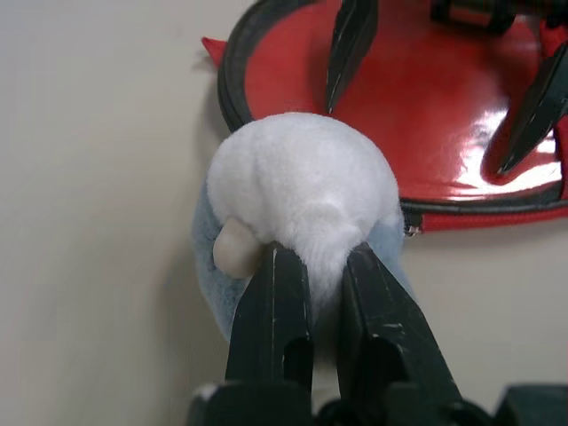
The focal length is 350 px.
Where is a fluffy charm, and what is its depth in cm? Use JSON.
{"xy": [296, 179], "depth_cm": 8.5}
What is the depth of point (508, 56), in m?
0.175
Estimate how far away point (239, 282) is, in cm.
10.0
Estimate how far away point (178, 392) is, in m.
0.131
